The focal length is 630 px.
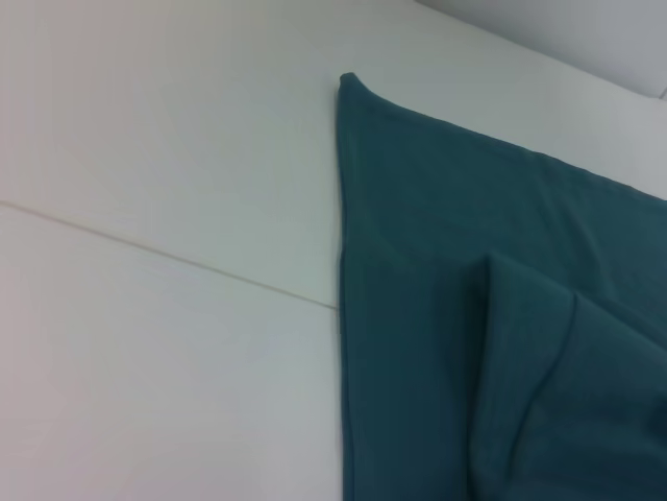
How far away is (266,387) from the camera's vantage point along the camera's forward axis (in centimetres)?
26.4

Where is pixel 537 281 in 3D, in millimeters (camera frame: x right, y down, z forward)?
(110, 14, 334)

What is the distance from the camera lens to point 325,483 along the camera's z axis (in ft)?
0.79

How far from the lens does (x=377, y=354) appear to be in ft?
0.98

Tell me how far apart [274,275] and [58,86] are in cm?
17.7

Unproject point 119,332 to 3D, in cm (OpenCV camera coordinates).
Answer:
(-8.4, 3.1, 25.8)

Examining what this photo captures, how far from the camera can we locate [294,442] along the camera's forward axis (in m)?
0.25

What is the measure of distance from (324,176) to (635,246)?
249 millimetres

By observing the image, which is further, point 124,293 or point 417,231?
point 417,231

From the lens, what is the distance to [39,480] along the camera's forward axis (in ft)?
0.67

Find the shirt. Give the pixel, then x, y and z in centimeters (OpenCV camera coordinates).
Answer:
(406,209), at (5.1, -2.9, 40.4)

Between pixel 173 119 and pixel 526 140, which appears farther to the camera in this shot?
pixel 526 140

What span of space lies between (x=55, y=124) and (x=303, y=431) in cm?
21.5

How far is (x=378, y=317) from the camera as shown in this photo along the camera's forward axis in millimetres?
318

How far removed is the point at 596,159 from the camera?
0.59 metres

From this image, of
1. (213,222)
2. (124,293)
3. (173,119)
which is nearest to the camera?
(124,293)

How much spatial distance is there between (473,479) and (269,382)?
3.64 inches

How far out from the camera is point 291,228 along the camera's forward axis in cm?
35.0
